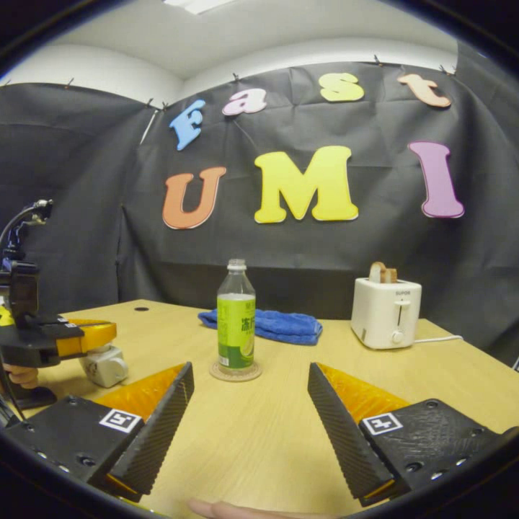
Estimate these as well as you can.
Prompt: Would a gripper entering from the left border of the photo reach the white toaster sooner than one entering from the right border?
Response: no

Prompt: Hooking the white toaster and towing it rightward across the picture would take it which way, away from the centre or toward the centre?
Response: away from the centre

